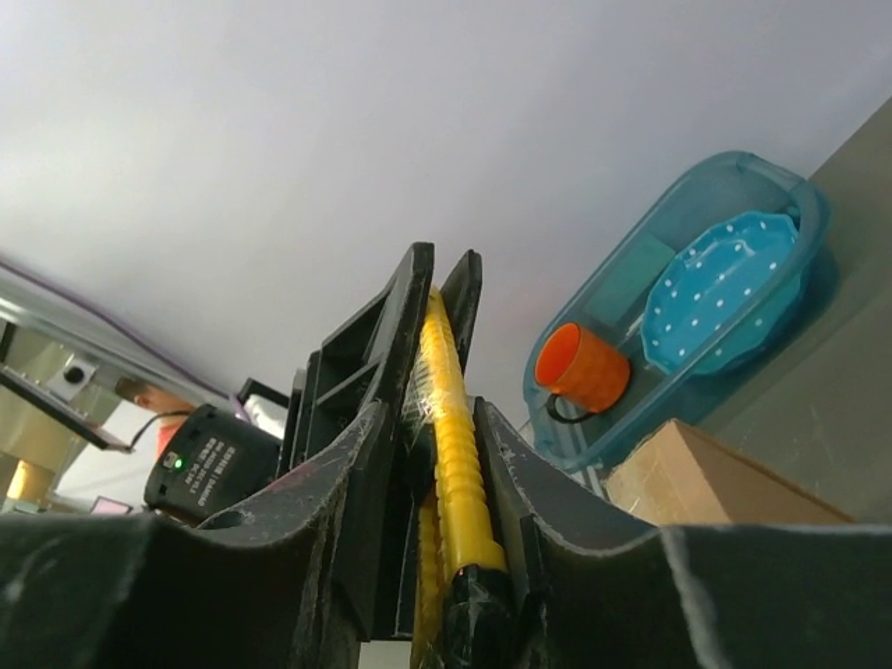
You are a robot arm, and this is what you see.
is the box at 679,480 left of the jaws
A: Yes
B: No
B

what is distance of the box at 679,480 to the camera
A: 180 mm
B: 292 mm
C: 773 mm
D: 475 mm
B

